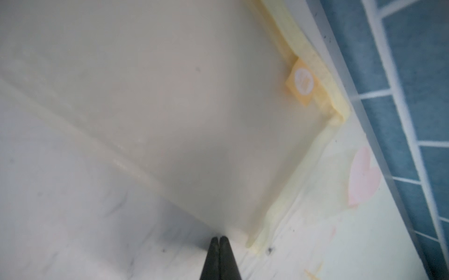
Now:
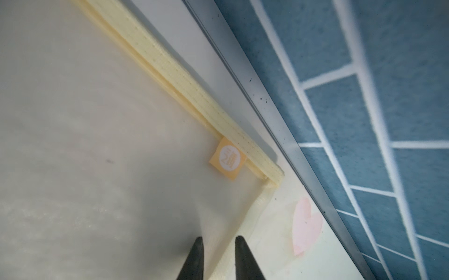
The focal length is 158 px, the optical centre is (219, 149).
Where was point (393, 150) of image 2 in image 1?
out of view
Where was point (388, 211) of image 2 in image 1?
out of view
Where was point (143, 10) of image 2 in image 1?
out of view
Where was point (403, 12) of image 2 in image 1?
out of view
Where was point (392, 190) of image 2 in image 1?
out of view
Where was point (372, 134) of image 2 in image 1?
out of view
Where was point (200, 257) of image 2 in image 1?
on the gripper
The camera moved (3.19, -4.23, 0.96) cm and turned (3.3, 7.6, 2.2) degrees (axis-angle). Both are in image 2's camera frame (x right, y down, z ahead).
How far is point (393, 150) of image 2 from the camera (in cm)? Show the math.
In image 1: out of view, so can't triangulate
Estimated depth: about 11.7 cm
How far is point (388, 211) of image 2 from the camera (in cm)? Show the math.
In image 1: out of view, so can't triangulate
Estimated depth: about 16.3 cm
